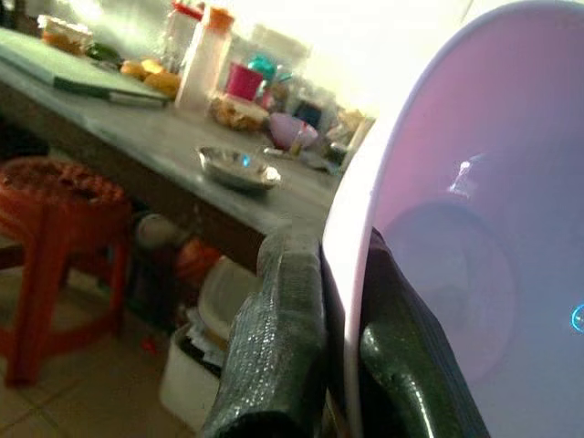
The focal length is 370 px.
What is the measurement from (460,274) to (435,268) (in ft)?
0.04

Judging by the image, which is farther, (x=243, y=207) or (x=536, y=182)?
(x=243, y=207)

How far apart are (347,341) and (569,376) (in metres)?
0.13

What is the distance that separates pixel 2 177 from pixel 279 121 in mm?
691

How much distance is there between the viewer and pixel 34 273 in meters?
0.83

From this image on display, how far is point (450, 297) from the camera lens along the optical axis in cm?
13.5

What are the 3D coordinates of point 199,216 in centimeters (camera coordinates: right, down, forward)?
(-13.4, 0.3, 53.1)

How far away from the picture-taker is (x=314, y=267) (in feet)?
0.23

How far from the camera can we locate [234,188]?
556 mm

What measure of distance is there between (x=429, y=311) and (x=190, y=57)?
91.2 cm

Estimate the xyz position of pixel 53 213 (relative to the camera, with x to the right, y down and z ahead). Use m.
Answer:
(-0.531, -0.002, 0.817)

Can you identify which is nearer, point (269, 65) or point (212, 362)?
point (212, 362)

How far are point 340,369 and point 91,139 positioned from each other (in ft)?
2.07

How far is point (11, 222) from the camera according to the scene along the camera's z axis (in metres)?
0.82

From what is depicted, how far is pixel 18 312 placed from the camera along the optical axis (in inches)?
33.32

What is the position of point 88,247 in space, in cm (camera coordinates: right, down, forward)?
(-48.6, 7.9, 87.8)

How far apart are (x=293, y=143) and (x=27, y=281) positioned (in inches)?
27.74

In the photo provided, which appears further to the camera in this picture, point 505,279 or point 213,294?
point 213,294

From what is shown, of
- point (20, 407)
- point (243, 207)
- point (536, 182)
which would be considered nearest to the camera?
point (536, 182)

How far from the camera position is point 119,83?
83.8 cm

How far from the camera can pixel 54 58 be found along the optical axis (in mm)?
796

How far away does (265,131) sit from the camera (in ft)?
3.33

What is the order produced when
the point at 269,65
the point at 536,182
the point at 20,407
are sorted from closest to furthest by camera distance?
the point at 536,182, the point at 20,407, the point at 269,65
